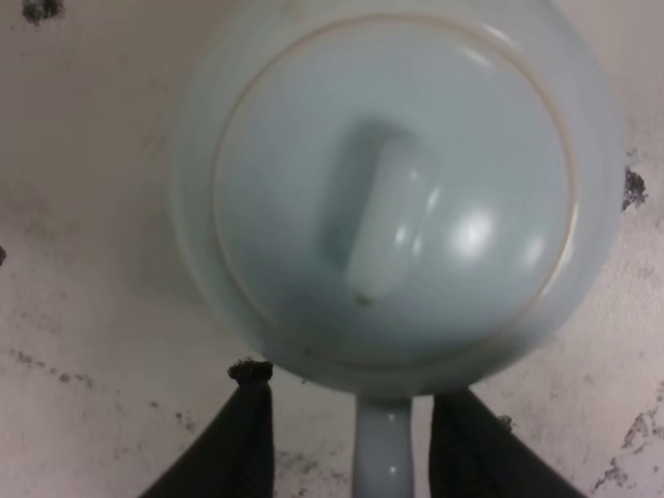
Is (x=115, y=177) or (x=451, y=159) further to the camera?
(x=115, y=177)

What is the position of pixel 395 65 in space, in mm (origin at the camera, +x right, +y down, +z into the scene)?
(8, -22, 78)

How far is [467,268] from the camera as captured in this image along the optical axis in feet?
0.265

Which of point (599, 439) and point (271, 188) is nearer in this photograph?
point (271, 188)

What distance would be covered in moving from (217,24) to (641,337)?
0.131 m

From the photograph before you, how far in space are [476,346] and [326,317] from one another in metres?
0.022

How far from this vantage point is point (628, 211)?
153mm

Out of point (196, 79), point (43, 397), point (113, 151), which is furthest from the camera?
point (43, 397)

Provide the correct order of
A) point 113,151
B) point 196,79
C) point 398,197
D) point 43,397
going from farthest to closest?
point 43,397
point 113,151
point 196,79
point 398,197

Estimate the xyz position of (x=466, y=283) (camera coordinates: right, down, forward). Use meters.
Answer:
(0.017, 0.005, 0.082)

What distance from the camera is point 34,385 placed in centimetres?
18.2

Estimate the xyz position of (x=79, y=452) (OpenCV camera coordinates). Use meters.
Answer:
(-0.074, 0.060, 0.187)

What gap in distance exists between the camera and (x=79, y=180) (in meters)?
0.164

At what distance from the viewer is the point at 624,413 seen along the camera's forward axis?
16.8cm

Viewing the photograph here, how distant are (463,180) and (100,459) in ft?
0.506

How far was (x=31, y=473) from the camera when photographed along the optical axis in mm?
191

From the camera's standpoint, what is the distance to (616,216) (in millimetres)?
151

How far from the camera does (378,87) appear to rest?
0.253 feet

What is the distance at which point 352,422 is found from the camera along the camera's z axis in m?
0.177

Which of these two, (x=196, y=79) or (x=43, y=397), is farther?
(x=43, y=397)

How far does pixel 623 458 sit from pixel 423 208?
0.131 metres

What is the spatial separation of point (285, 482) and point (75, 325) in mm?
74

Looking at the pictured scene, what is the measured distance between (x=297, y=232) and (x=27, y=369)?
135 mm
